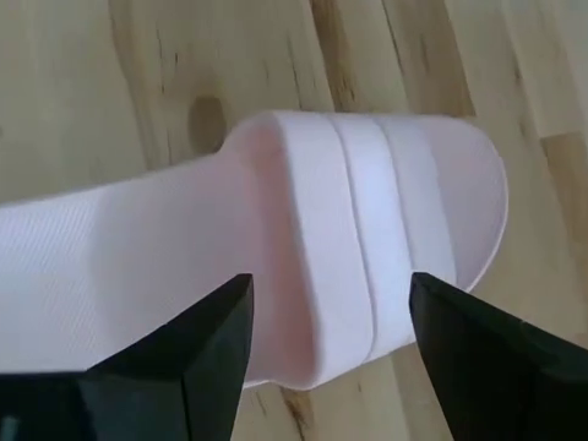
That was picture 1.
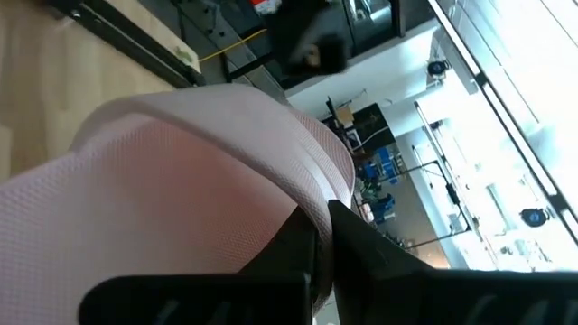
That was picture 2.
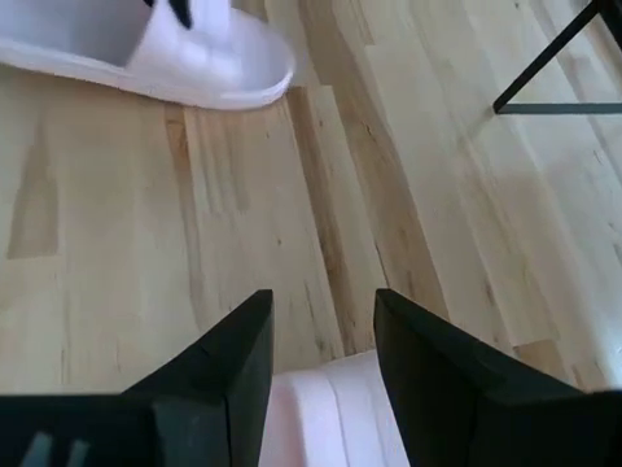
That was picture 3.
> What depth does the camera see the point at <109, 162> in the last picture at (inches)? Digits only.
12.0
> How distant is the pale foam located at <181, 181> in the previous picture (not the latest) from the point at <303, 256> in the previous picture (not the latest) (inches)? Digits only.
3.5
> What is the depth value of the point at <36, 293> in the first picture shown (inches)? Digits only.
6.1
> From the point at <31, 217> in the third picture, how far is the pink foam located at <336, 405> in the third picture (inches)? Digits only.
9.3
